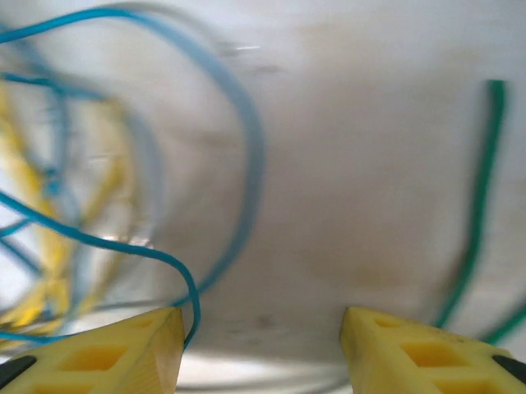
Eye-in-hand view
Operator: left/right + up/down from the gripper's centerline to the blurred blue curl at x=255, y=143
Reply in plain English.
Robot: Move 0.003m to the left and 0.050m up.
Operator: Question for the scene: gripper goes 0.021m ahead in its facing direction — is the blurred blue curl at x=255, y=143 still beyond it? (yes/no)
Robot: no
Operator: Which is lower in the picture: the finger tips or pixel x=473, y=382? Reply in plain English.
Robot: In the picture, pixel x=473, y=382 appears lower than the finger tips.
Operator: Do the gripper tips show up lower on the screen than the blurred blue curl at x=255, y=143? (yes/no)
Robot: Yes.
